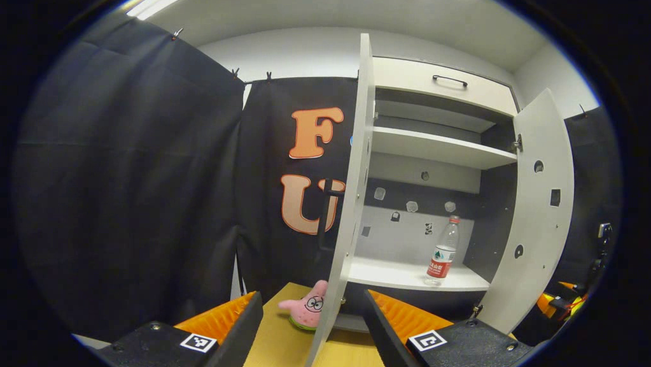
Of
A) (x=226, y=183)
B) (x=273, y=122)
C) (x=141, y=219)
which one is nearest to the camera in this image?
(x=141, y=219)

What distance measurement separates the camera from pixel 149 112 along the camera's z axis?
48.8 centimetres

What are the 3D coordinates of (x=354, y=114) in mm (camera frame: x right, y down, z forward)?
(153, -411, 1007)

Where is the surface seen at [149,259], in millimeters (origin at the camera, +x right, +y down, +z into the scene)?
(-630, 302, 478)

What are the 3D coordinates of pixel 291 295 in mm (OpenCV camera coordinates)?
(-158, 609, 834)

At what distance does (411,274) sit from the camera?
0.54 meters

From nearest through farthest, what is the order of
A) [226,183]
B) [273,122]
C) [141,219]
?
[141,219] → [226,183] → [273,122]

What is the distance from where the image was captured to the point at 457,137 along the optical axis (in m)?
0.70

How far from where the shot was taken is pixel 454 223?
1.513ft

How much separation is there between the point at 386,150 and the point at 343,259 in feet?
1.90

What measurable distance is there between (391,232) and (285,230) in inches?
21.21

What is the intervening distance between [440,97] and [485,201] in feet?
1.53

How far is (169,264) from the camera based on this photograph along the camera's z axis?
567mm

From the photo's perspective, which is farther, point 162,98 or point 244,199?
point 244,199

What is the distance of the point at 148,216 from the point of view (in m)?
0.51

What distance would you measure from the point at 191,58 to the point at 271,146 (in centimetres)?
71.4

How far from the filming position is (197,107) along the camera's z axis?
73.9 centimetres

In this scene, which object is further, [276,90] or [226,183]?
[276,90]

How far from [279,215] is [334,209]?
0.968 feet

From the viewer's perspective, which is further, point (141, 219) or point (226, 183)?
point (226, 183)

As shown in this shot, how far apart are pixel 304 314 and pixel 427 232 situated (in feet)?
1.89

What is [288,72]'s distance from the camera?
3.769 feet

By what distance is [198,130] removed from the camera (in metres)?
0.76
